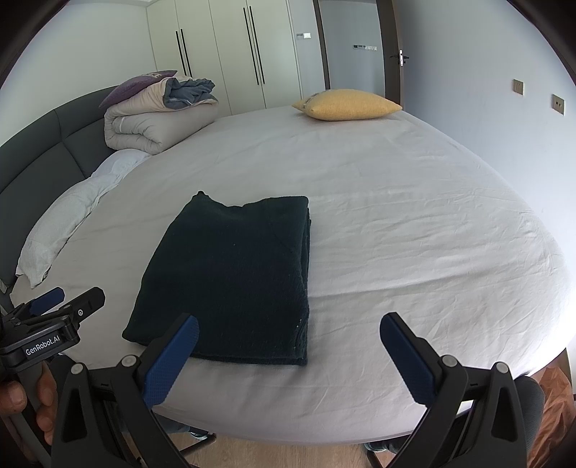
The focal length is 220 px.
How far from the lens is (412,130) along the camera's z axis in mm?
620

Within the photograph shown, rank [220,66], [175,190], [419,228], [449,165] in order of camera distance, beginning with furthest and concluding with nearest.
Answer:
[220,66] → [175,190] → [449,165] → [419,228]

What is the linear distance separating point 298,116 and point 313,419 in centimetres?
108.8

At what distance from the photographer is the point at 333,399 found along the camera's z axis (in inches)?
6.19

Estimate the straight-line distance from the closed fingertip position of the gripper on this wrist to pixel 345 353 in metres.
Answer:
0.101

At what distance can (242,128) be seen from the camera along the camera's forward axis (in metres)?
0.903

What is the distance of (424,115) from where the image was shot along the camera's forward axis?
5.232ft

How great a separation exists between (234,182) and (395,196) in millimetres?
332

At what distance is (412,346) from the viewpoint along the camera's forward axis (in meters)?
0.078

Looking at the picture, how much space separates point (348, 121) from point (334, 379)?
867 millimetres

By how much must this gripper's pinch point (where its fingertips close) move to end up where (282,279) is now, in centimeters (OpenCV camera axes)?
(-0.7, -0.1, 11.7)

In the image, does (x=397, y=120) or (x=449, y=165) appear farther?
(x=397, y=120)

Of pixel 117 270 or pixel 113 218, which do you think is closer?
pixel 117 270

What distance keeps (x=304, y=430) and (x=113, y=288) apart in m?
0.377

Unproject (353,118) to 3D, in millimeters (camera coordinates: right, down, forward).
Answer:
(259, -507, 744)

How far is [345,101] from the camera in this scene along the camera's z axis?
70.7 centimetres

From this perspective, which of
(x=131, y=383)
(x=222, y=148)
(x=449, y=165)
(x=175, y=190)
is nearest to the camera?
(x=131, y=383)

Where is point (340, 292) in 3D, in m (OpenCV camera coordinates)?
(0.057, 0.049, 0.232)

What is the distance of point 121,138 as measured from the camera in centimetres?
87.3

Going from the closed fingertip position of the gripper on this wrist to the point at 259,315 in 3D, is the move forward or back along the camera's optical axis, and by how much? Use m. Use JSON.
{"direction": "forward", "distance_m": 0.088}

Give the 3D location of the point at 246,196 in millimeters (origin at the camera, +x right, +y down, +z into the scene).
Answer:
(-79, -96, 412)

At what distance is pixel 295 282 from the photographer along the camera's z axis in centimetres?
24.1

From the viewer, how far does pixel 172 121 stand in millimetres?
882

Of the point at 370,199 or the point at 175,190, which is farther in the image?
the point at 175,190

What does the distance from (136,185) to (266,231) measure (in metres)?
0.638

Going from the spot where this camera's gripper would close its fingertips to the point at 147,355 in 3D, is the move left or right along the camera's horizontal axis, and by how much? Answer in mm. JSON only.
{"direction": "left", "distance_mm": 59}

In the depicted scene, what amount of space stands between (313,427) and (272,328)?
0.104 meters
